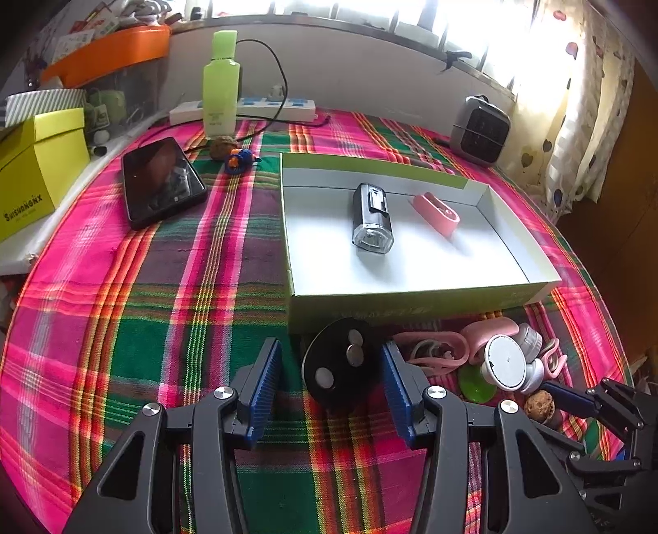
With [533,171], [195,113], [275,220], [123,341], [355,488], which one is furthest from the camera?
[533,171]

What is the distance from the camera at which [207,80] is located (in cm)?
20.9

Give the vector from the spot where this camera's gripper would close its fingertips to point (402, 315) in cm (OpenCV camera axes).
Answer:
(4.1, -1.5, 0.5)

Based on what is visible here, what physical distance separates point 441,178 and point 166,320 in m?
0.271

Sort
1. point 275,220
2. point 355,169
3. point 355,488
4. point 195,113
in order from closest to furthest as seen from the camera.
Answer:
point 355,488 < point 275,220 < point 355,169 < point 195,113

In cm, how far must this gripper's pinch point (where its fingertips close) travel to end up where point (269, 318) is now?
3.6

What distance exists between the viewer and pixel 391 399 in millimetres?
87

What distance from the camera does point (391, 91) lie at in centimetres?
48.1

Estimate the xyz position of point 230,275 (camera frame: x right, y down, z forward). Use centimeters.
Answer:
(-6.2, -0.2, 15.0)

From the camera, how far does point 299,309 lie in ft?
0.371

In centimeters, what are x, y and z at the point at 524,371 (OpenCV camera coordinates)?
(11.1, 5.2, 10.5)

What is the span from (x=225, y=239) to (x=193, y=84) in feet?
1.726

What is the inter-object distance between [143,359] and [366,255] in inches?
6.22

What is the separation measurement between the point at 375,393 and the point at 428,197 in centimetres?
19.2

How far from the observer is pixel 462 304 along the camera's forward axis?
0.462 feet

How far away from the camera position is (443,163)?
1.145 feet

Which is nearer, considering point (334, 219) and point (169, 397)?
point (169, 397)

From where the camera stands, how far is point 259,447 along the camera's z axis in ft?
0.309

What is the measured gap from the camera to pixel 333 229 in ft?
0.622

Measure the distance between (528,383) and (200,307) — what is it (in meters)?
0.209

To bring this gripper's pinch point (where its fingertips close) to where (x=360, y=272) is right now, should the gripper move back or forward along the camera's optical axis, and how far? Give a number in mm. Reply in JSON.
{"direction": "forward", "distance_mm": 36}

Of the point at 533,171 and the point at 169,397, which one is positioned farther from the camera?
the point at 533,171

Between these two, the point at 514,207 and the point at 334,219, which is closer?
the point at 334,219

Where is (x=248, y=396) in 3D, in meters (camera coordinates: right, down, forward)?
(-0.027, 0.040, 0.076)

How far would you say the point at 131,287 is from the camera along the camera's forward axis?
0.129 meters

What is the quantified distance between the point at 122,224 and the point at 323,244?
177mm

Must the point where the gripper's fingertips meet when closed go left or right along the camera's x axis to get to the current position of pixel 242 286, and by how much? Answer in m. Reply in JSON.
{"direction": "left", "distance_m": 0.052}
